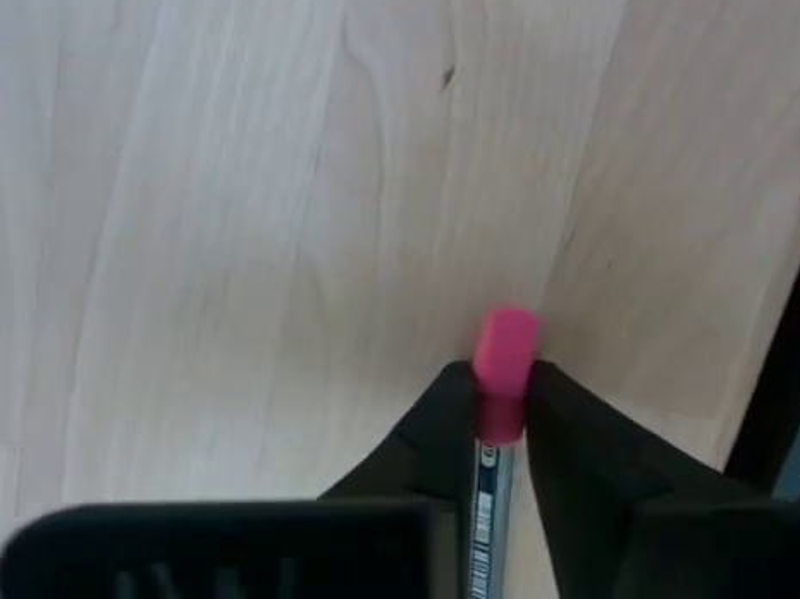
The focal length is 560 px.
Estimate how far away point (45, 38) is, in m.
0.090
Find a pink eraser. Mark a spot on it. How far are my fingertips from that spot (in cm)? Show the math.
Where the fingertips would meet: pixel (497, 392), depth ≈ 11.0 cm
Pink eraser: pixel (506, 339), depth ≈ 9.9 cm
Ahead = object depth - fingertip depth = 9.9 - 11.0 = -1.1 cm
Right of the fingertips ≈ 0.1 cm
Down from the fingertips ≈ -1.1 cm
Straight-line distance = sqrt(ahead^2 + right^2 + down^2) = sqrt((-1.1)^2 + 0.1^2 + (-1.1)^2) = 1.6 cm
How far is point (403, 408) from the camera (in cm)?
10.5
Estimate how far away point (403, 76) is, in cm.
9.2
